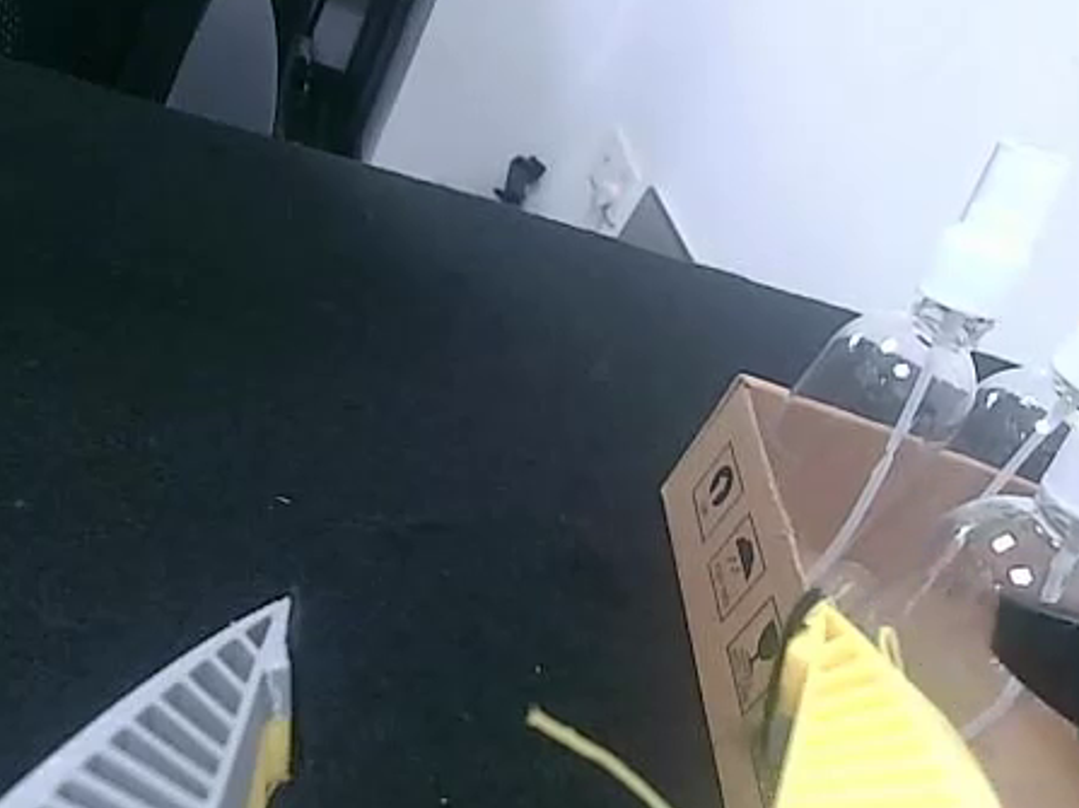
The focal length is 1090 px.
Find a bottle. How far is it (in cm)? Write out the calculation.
Position in the image: (896, 372)
Edges: (875, 317), (971, 400)
Size in the image = sqrt((971 - 875)^2 + (400 - 317)^2) = 127 px
True size ≈ 3.6 cm
Distance = focal length * true size / size in the image = 1090 * 3.6 / 127 = 30.9 cm
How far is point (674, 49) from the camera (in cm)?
148.7
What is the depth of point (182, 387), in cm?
32.9
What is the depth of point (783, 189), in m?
1.25
